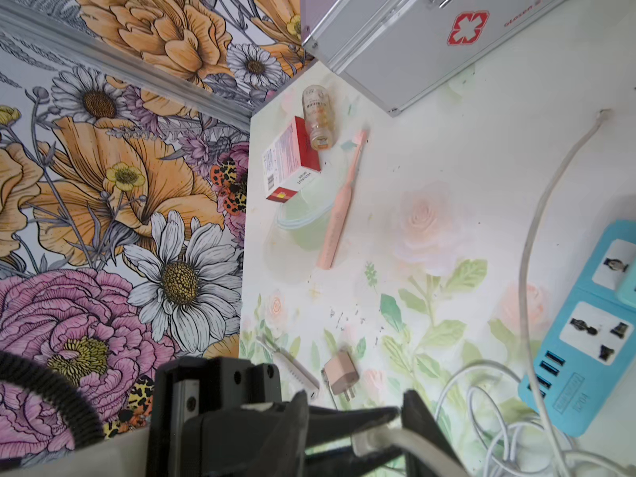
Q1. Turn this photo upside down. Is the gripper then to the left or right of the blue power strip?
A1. Right

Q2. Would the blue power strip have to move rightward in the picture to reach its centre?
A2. No

